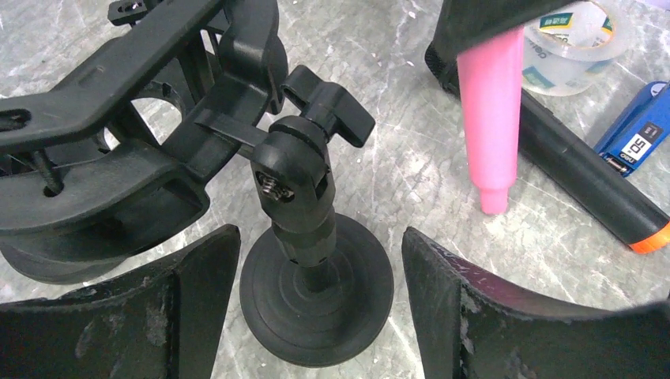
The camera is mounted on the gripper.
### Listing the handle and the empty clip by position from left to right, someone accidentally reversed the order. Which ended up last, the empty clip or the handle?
the empty clip

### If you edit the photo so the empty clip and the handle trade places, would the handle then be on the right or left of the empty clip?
left

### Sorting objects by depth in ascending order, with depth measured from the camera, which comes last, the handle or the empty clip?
the handle

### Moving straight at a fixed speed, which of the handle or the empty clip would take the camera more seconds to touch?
the handle

